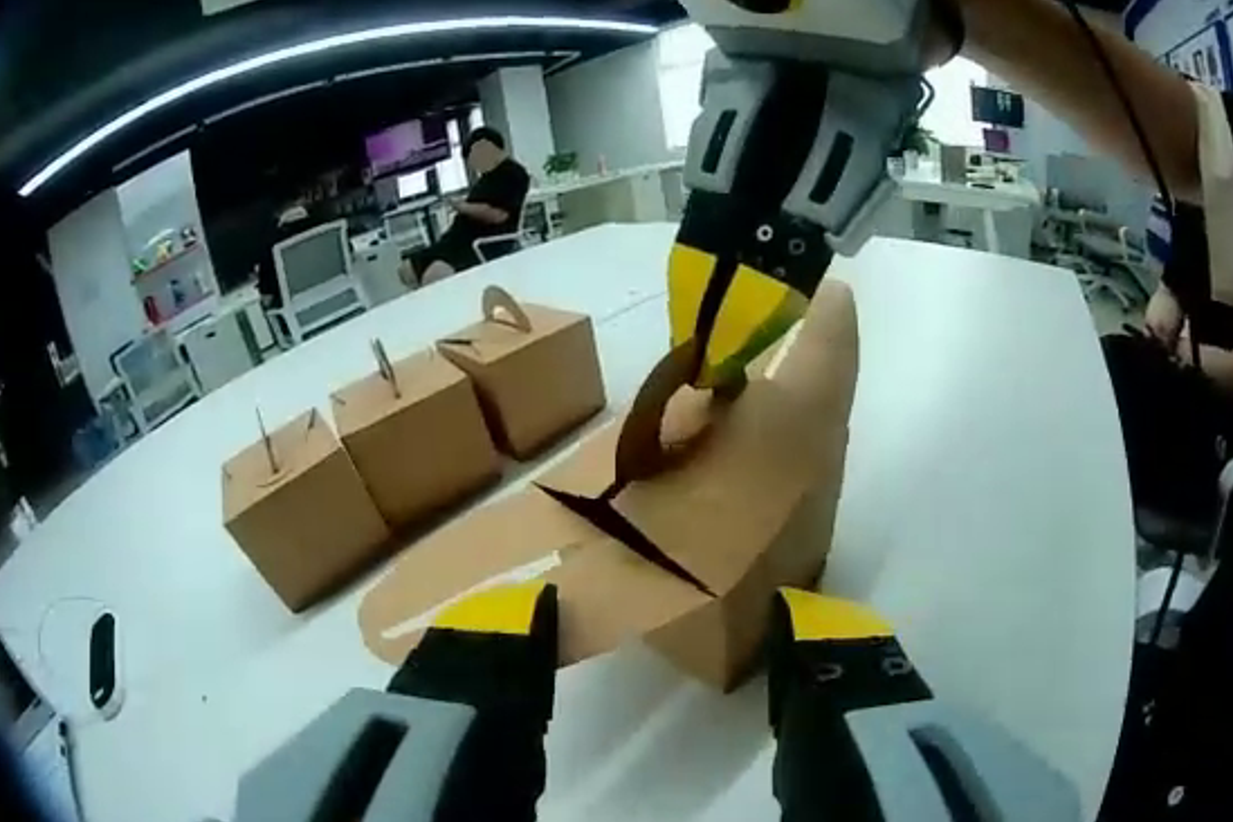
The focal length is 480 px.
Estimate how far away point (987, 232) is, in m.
1.61
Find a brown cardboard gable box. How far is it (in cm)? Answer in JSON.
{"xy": [414, 432], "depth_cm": 27.8}
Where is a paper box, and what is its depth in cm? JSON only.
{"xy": [528, 358], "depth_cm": 33.2}
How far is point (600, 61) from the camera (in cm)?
511.7
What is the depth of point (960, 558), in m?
0.20
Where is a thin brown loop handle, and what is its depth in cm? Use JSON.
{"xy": [497, 302], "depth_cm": 35.2}
